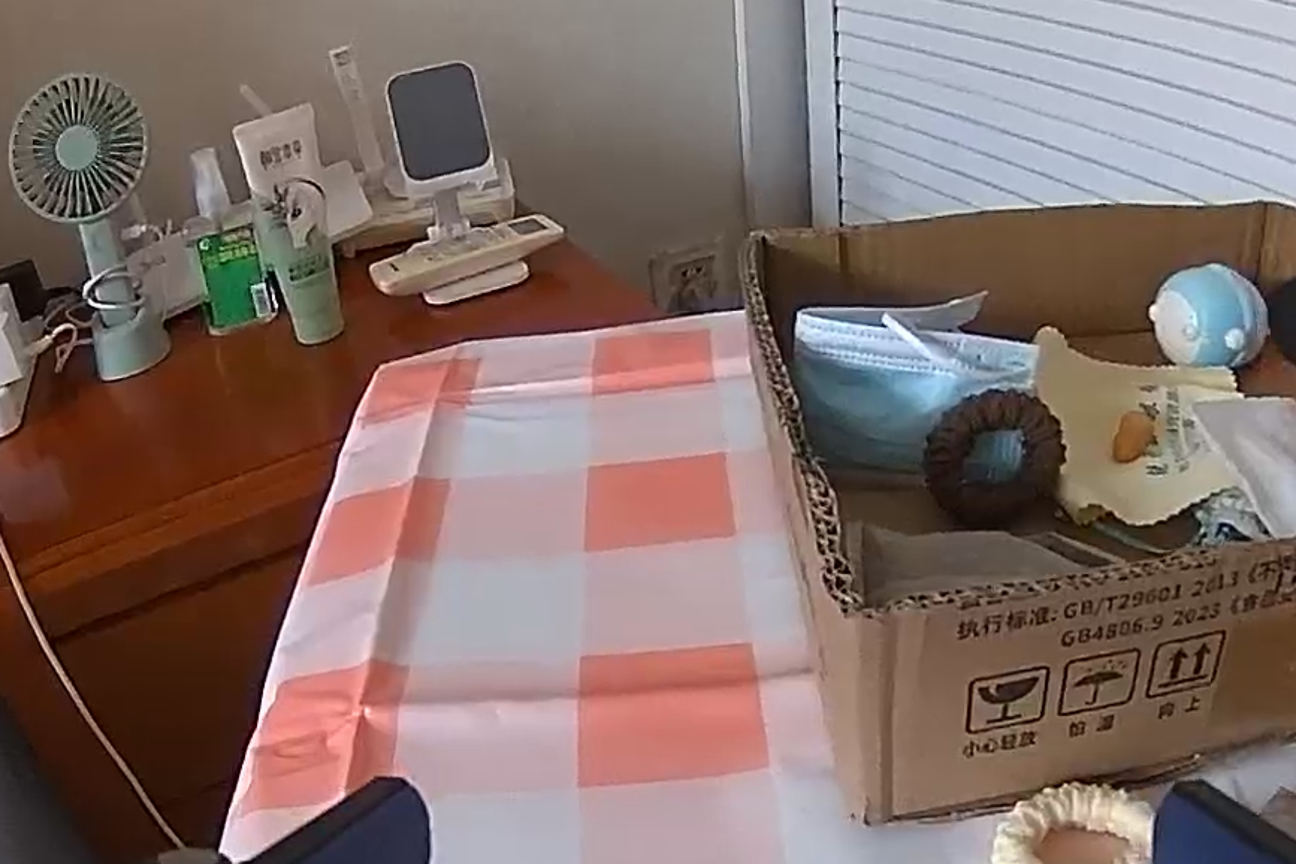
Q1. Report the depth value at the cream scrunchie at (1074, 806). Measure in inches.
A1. 11.0 inches

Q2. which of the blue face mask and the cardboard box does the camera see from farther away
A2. The blue face mask

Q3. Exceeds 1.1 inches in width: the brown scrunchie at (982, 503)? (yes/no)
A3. Yes

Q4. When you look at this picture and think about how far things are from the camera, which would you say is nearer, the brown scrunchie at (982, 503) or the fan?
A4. The brown scrunchie

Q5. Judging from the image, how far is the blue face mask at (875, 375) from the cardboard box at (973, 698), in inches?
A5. 5.6 inches

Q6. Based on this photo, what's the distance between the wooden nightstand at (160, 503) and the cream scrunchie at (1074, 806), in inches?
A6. 19.8 inches

